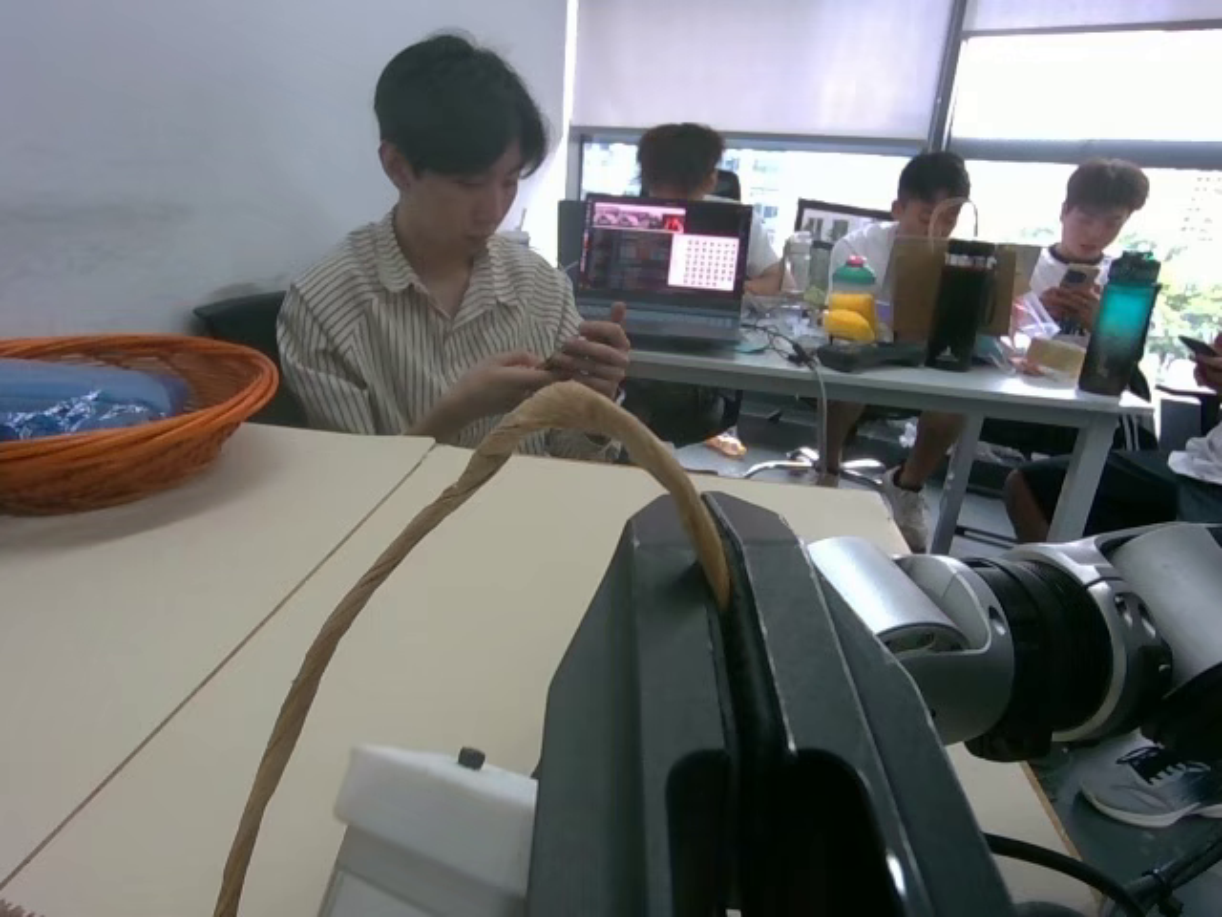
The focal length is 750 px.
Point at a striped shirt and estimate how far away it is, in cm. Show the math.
Location: (371, 352)
Opposite edges: (371, 224), (455, 383)
Size in the image = sqrt((455 - 371)^2 + (383 - 224)^2) = 180 px
True size ≈ 22.8 cm
Distance = focal length * true size / size in the image = 750 * 22.8 / 180 = 95.0 cm
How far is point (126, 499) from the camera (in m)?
0.573
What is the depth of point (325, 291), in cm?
93.0
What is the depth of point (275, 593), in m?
0.475
